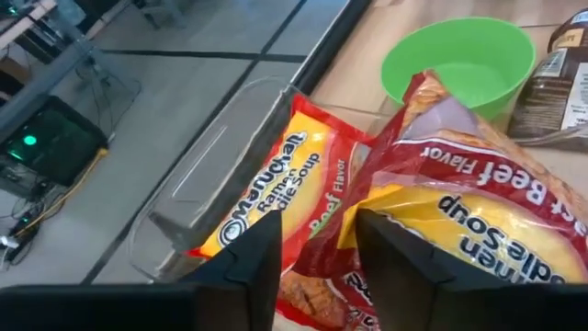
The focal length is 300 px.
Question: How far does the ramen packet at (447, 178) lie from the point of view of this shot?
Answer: 4.3 inches

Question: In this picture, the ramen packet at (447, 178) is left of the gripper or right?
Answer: right

